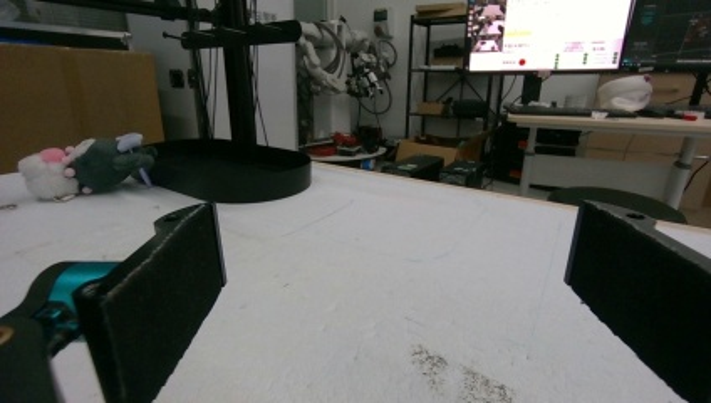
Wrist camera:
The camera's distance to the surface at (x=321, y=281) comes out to 0.246 metres.
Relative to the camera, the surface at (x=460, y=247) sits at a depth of 0.294 metres.
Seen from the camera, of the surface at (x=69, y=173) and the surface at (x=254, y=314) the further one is the surface at (x=69, y=173).
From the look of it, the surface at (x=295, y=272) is 0.257 metres from the camera.
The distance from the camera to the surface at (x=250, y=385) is 0.163 metres.
